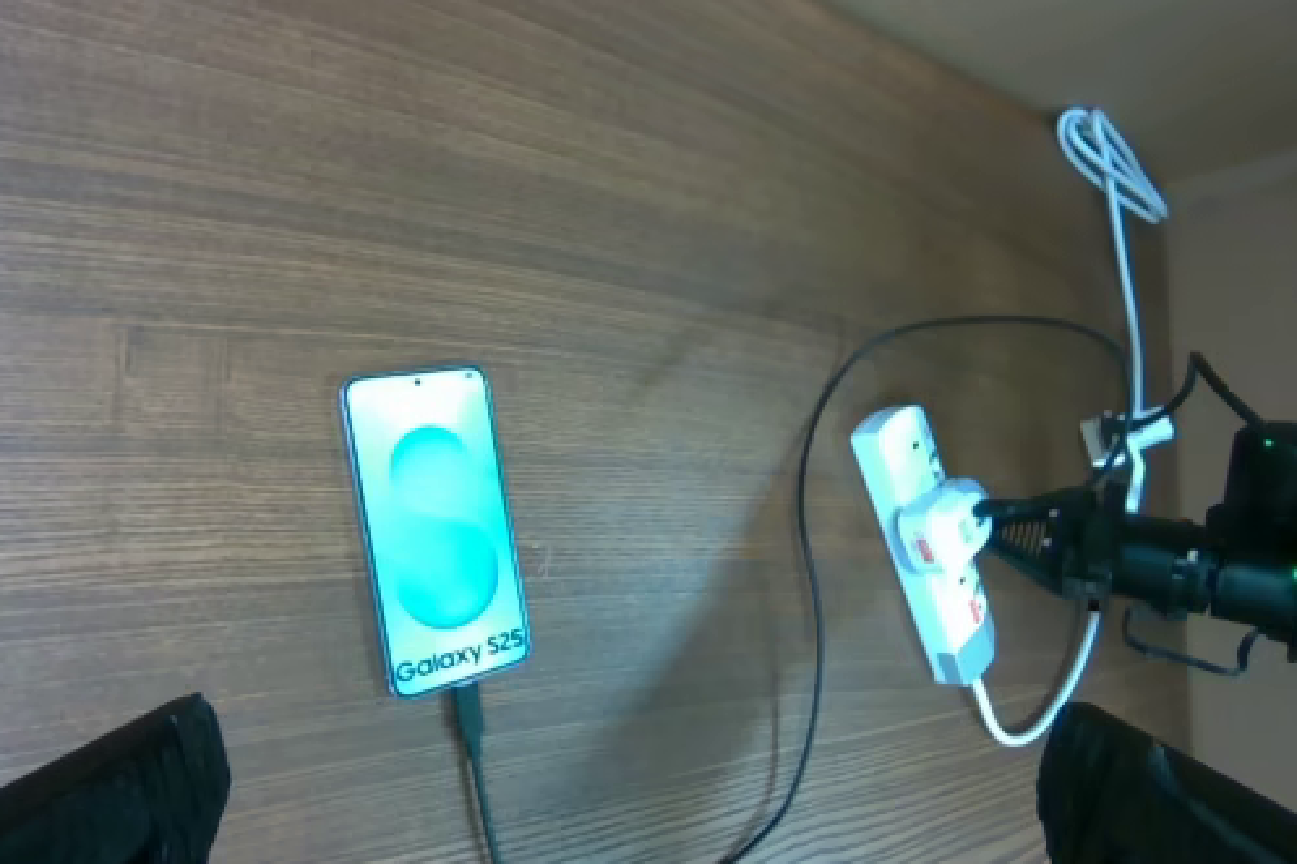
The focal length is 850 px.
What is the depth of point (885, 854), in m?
0.564
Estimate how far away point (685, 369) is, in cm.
48.7
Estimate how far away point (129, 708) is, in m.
0.317
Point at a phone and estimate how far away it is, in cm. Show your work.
Position in the image: (421, 442)
Opposite edges: (410, 370), (463, 682)
Size in the image = √((463 - 410)² + (682 - 370)²) = 316 px
Real size ≈ 14.4 cm
Distance from the camera = focal length · real size / size in the image = 850 · 14.4 / 316 = 38.7 cm
